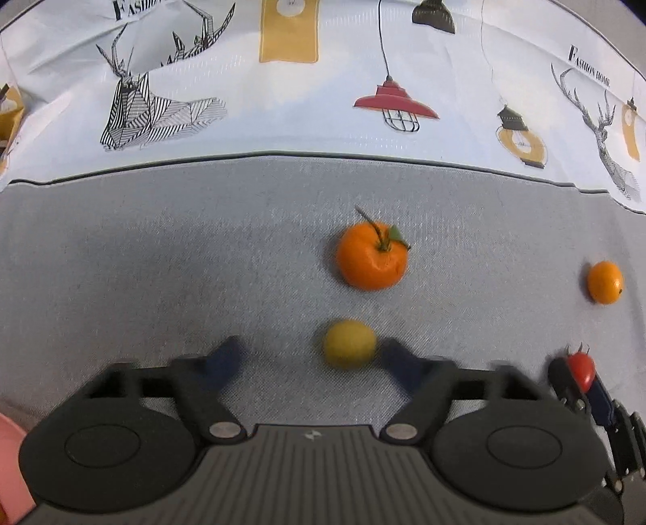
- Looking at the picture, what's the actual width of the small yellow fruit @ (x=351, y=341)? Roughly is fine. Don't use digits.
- twenty-seven millimetres
